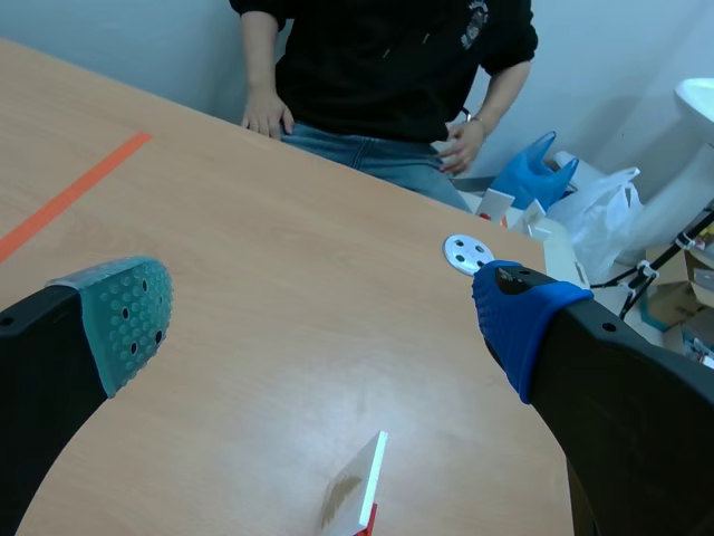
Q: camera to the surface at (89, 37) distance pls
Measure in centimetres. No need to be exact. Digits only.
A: 97
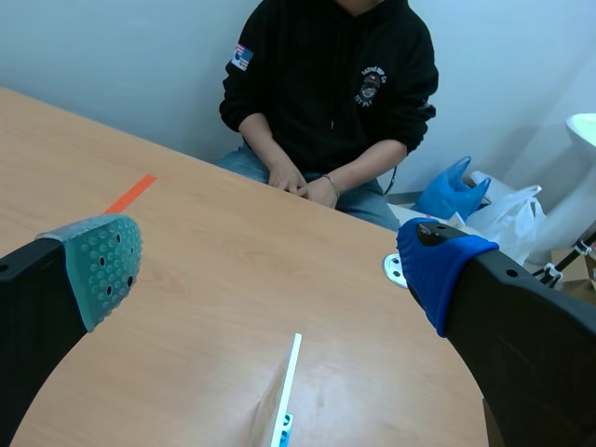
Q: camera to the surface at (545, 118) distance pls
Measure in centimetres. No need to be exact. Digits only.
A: 197
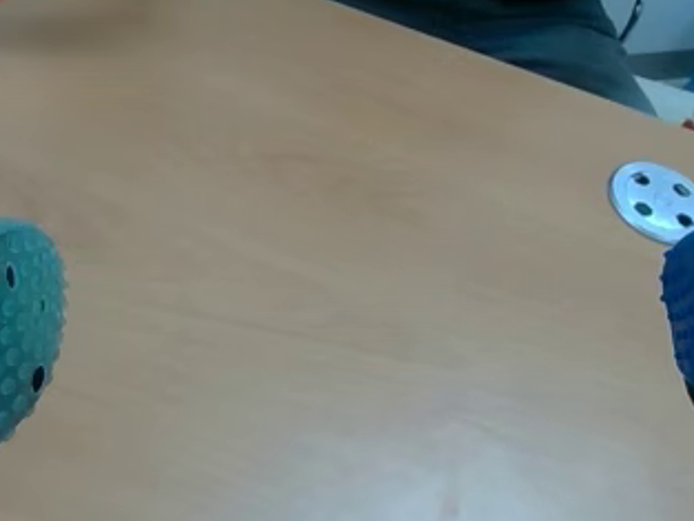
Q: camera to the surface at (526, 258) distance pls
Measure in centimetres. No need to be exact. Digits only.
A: 51
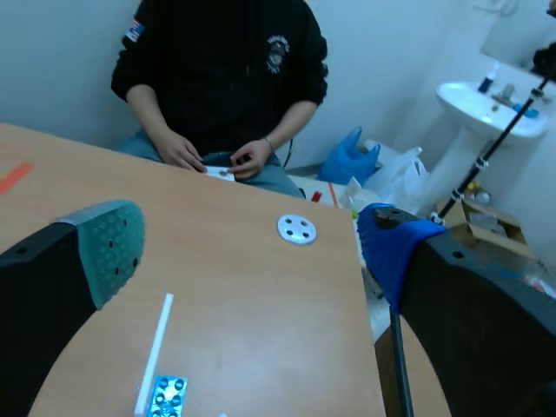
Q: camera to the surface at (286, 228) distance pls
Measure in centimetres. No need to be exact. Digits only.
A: 60
